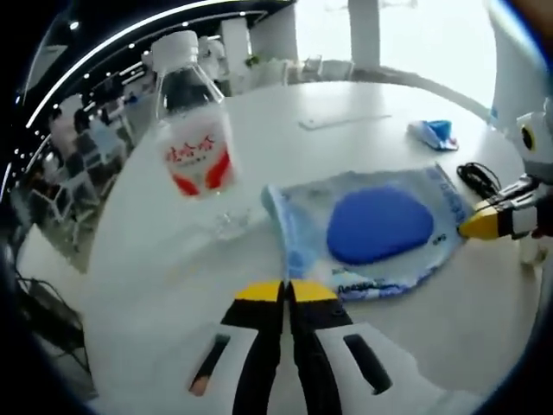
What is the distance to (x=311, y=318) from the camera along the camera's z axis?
7.1cm

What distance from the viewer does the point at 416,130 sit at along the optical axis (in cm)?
29.7

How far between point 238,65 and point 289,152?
5599 millimetres

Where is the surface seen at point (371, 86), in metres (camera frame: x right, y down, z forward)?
(0.506, -0.671, 0.816)

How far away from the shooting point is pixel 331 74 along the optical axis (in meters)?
2.030

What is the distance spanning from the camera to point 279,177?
0.233 meters

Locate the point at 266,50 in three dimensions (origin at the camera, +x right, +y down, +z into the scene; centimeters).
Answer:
(-51.1, -459.4, 410.0)

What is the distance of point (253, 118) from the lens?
0.424 m

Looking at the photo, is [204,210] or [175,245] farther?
[204,210]

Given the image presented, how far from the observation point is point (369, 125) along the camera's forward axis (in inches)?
13.82

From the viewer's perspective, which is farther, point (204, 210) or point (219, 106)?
point (204, 210)

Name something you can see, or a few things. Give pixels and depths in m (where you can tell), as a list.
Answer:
- desk (156,285): 0.133 m
- blue pouch (373,226): 0.141 m
- water bottle (193,147)

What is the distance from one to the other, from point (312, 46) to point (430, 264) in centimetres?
427.6

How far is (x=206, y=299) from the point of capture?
12.7cm

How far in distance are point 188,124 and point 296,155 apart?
7.66 inches

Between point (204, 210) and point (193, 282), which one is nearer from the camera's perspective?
point (193, 282)

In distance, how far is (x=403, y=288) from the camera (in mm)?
110

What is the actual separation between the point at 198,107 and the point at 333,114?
0.398 meters
